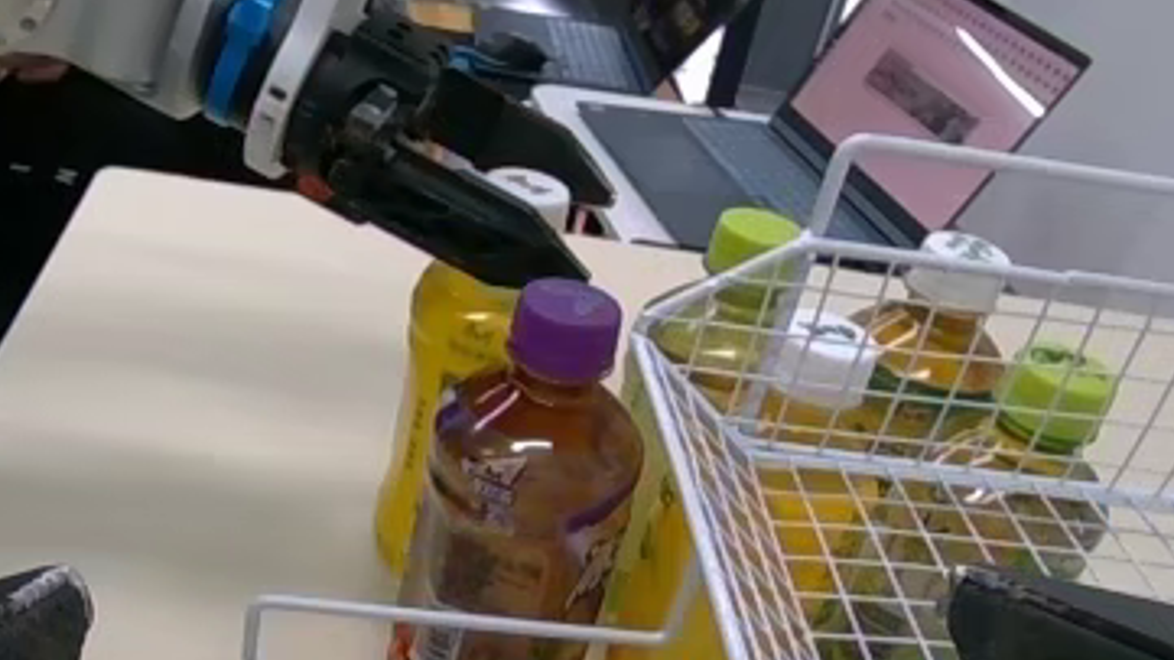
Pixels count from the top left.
1. Can I get the width of the green cap near column 1055, row 398?
approx. 2.7 cm
